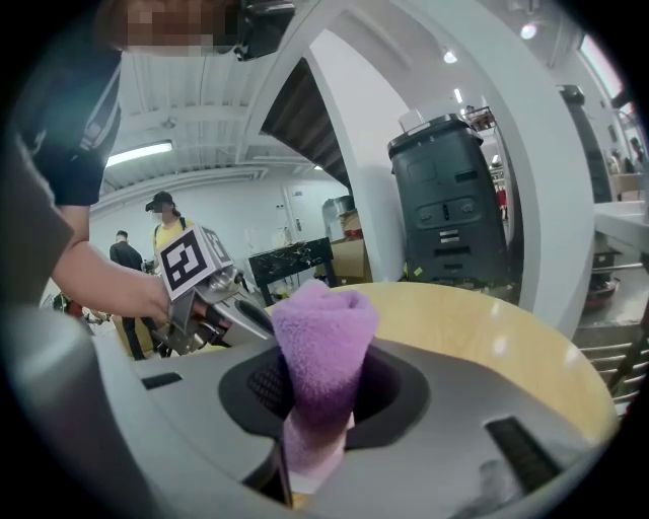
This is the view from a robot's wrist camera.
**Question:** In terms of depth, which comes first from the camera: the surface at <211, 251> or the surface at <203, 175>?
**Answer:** Comparing the surface at <211, 251> with the surface at <203, 175>, the nearer to the camera is the surface at <211, 251>.

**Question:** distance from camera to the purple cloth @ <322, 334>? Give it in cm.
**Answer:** From where the picture was taken, the purple cloth @ <322, 334> is about 6.8 centimetres away.

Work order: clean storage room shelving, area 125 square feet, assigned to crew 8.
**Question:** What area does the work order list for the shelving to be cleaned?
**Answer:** The work order lists an area of 125 square feet.

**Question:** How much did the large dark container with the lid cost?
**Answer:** I can't tell its price from the photo.

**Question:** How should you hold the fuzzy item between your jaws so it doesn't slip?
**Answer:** Grip it firmly around its thick middle, since soft fabric squashes and can slide out of a loose hold.

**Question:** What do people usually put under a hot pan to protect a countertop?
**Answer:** A trivet

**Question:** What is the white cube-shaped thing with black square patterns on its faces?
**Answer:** A cube with fiducial markers

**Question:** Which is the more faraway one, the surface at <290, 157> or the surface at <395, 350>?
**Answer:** From the camera's viewpoint, the farther of the surface at <290, 157> and the surface at <395, 350> is the surface at <290, 157>.

